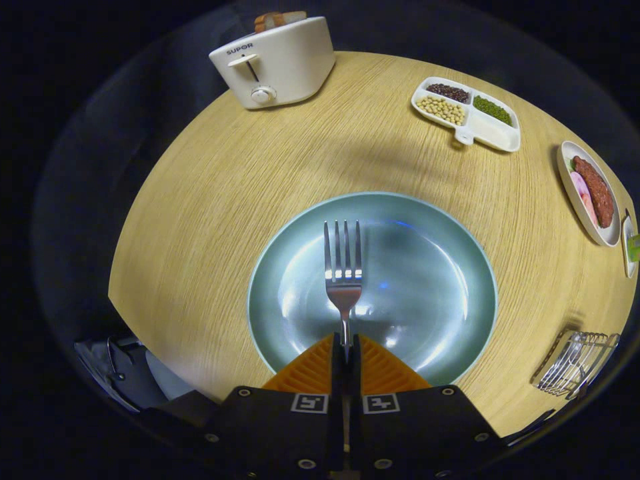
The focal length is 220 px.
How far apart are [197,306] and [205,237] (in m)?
0.100

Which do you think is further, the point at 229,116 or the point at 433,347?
the point at 229,116

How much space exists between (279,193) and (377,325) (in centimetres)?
19.0

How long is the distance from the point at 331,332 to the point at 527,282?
0.726 feet

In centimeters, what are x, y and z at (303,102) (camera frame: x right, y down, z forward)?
(-3.6, -26.1, 29.3)

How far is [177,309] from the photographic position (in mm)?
239

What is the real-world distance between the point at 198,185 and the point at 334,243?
0.234 metres

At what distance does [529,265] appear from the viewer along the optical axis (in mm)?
155

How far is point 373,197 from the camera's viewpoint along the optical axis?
0.603 feet

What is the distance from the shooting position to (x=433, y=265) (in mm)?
178

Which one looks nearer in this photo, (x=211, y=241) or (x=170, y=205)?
(x=211, y=241)

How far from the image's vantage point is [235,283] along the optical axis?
0.225m

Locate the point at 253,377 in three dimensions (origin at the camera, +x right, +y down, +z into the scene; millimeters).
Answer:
(-83, 176, 193)

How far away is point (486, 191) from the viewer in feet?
0.623

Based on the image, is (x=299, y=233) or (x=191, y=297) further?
(x=191, y=297)

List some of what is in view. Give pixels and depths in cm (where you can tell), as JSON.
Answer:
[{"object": "round wooden table", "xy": [216, 199], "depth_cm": 26.3}, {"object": "steel fork", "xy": [343, 271], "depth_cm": 17.8}, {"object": "round pale blue-green plate", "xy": [443, 267], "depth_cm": 17.4}, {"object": "white toaster", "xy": [277, 63]}, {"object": "wire cutlery holder", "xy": [575, 363]}]

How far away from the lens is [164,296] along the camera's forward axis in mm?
250

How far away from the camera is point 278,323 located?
18.8cm
